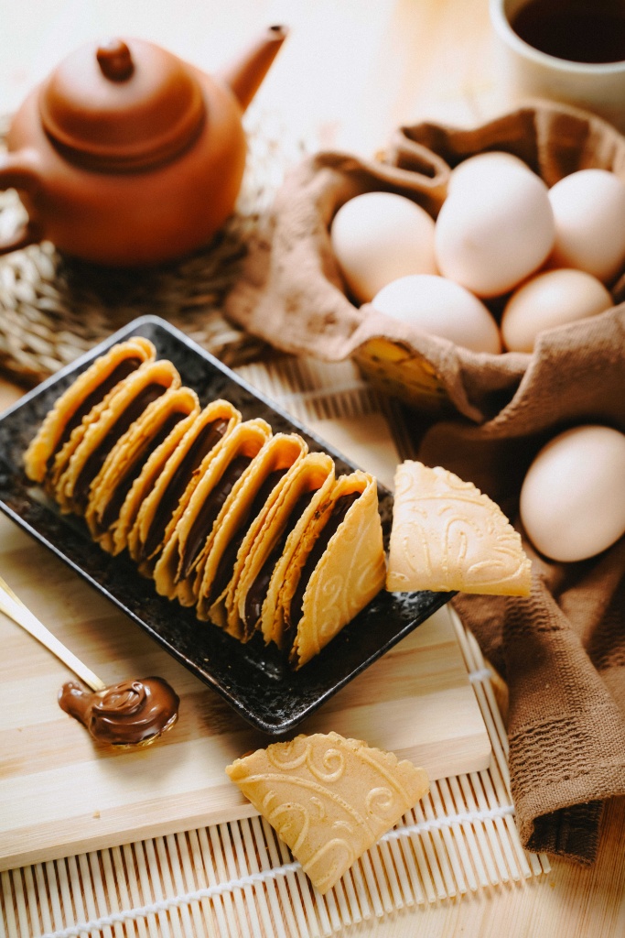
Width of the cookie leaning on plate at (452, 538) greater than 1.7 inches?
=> Yes.
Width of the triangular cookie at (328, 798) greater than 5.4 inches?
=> No.
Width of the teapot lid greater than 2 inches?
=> Yes.
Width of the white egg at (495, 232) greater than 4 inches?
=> No.
